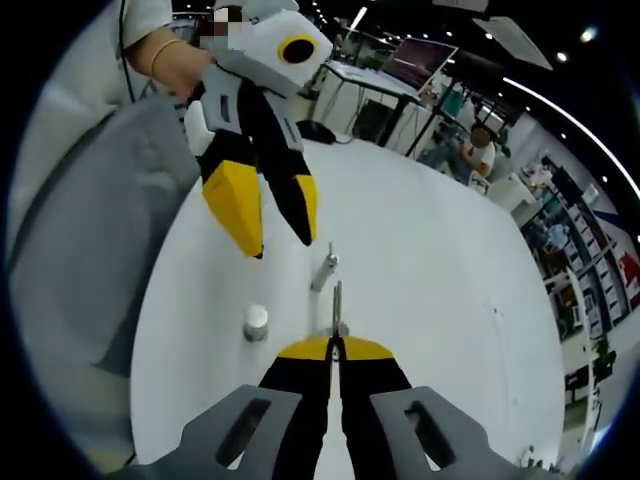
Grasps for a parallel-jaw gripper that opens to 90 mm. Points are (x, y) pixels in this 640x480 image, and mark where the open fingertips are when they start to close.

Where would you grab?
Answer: [[235, 324], [277, 326]]

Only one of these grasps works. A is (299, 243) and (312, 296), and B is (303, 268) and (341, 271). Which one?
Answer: B

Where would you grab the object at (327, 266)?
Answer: [[308, 271], [336, 271]]

